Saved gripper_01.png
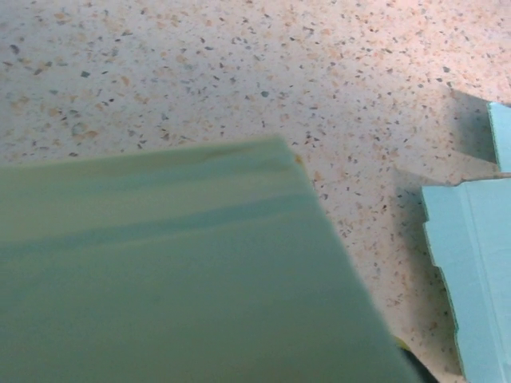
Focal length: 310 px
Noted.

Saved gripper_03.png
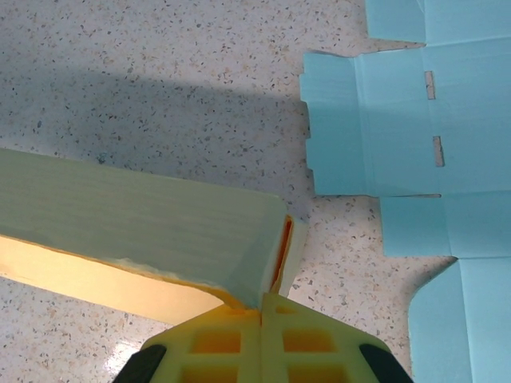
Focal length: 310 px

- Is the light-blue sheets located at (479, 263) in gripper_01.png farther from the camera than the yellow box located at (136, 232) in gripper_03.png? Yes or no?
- yes
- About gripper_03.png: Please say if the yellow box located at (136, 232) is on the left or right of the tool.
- left
